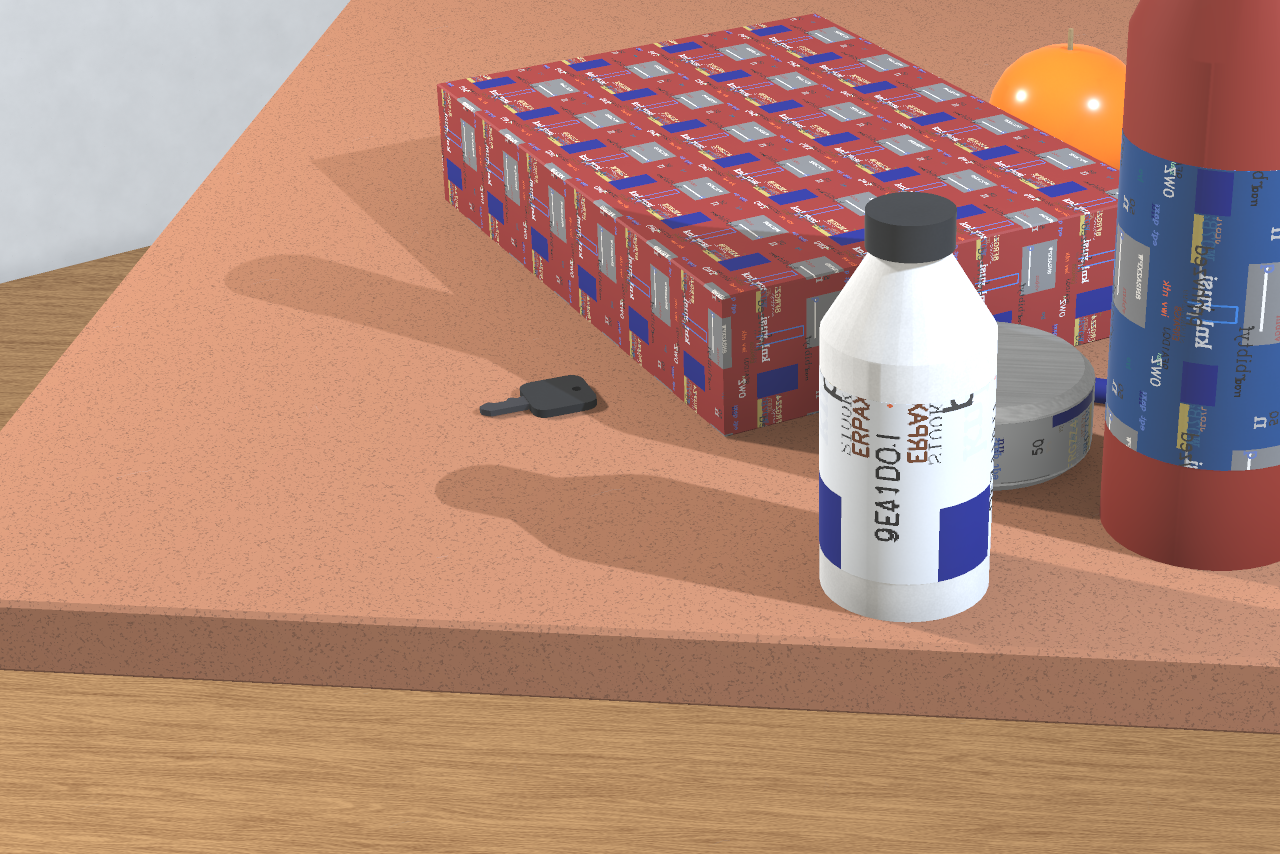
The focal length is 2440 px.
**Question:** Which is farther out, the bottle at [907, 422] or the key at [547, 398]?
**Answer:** The key.

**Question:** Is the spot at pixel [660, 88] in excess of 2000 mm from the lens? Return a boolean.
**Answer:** False

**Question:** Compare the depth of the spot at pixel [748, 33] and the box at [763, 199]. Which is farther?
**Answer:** The spot at pixel [748, 33].

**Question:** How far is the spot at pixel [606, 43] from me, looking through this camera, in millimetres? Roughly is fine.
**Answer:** 1407 mm.

